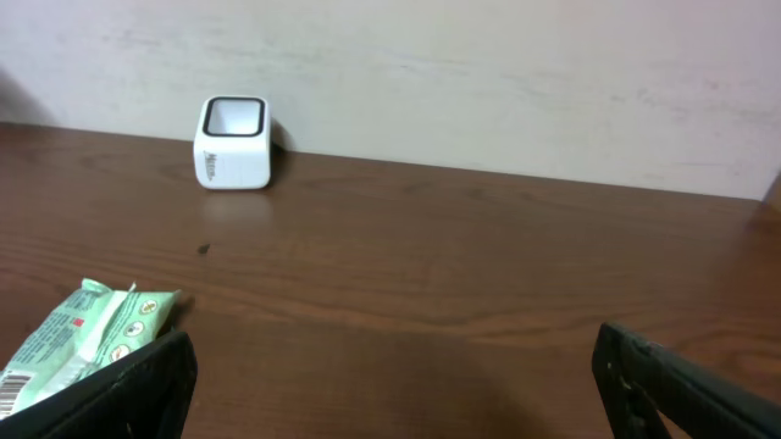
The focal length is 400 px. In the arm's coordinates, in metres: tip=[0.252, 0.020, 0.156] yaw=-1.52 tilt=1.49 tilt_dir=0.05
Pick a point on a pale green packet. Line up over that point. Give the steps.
Pale green packet: pixel (106, 321)
Going straight down, the gripper lands: below the picture
Offset right in the picture ≈ -0.185 m
Offset up in the picture ≈ 0.133 m
Picture right, in the arm's axes = (cos(yaw), sin(yaw)) = (cos(-1.52), sin(-1.52)) = (0.051, -0.999)
Picture up, in the arm's axes = (-sin(yaw), cos(yaw)) = (0.999, 0.051)
Move = offset right × picture right + offset up × picture up = -0.185 × (0.051, -0.999) + 0.133 × (0.999, 0.051) = (0.123, 0.192) m
Goal = tip + move = (0.252, 0.020) + (0.123, 0.192) = (0.375, 0.212) m
Distance to move = √(0.123² + 0.192²) = 0.228 m
Lined up already (within 0.02 m)? 0.228 ≥ 0.02, so no
